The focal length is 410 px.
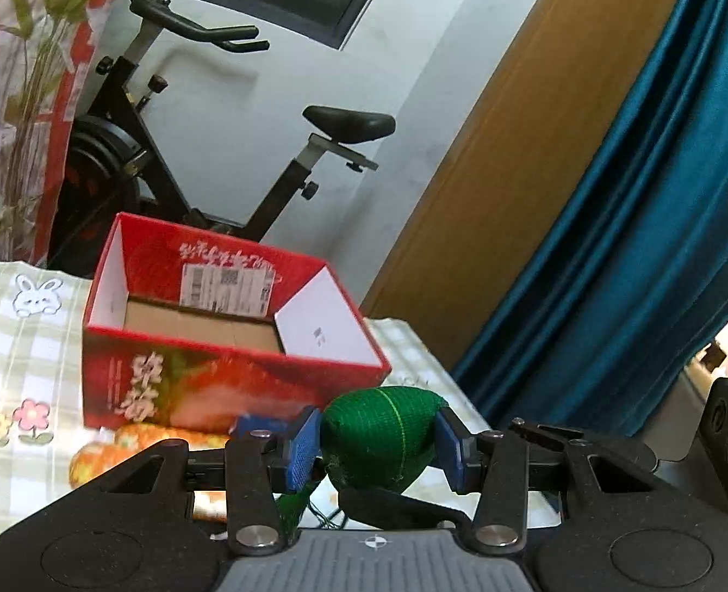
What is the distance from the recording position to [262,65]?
113.5 centimetres

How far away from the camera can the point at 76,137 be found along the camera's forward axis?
842 millimetres

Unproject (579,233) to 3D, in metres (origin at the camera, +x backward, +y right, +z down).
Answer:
(-0.876, 0.518, -0.159)

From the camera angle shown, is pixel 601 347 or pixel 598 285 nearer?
pixel 601 347

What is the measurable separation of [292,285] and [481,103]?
0.56m

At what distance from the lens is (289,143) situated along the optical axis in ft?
4.21

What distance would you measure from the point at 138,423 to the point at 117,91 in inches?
37.35

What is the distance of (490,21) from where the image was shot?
2.904 feet

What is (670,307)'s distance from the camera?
62.4 centimetres

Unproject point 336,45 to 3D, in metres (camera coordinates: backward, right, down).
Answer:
(-1.173, -0.097, -0.841)

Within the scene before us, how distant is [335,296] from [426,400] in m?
0.40

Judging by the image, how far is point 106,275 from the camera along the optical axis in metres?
0.35

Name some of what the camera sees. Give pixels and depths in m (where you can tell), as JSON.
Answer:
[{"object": "tassel", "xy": [381, 444], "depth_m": 0.131}, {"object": "exercise bike", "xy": [159, 172], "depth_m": 0.987}, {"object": "open red cardboard box", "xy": [221, 333], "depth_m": 0.533}, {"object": "blue curtain", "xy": [683, 197], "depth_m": 0.608}, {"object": "orange patterned soft roll", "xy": [129, 444]}]

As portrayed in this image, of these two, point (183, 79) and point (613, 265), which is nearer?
point (613, 265)

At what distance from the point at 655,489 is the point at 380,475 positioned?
94 millimetres

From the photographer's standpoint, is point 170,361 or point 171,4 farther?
point 171,4

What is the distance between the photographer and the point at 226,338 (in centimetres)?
52.8

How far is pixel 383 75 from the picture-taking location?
47.97 inches
